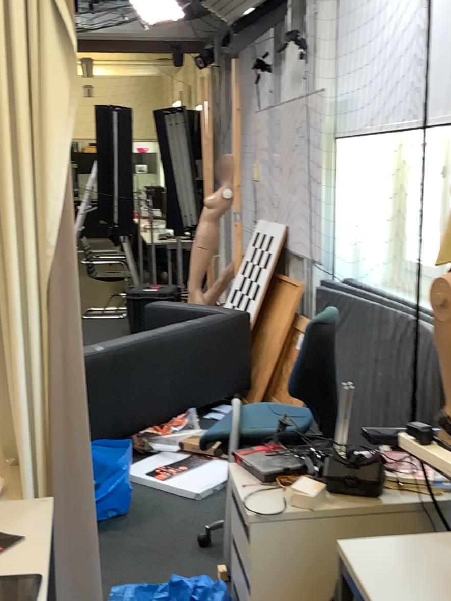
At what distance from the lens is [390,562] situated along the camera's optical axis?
1791 millimetres

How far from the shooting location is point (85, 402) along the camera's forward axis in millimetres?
4357

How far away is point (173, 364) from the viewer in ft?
15.9

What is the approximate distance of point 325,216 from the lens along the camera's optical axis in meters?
4.73

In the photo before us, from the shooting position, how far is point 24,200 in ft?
7.35

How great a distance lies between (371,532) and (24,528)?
3.43 ft

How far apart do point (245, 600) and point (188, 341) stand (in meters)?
2.66

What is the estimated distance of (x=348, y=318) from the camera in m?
4.22

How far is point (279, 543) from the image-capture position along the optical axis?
2377 mm

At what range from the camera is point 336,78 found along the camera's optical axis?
14.8ft

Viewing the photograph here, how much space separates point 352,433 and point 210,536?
788 mm

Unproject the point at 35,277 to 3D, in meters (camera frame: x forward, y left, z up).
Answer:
(2.26, 0.52, 0.07)

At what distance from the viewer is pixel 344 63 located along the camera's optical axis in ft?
14.4

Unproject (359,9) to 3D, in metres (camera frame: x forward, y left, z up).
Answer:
(4.15, -0.69, 1.49)

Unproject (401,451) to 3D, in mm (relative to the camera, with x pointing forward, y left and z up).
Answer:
(2433, -532, -458)
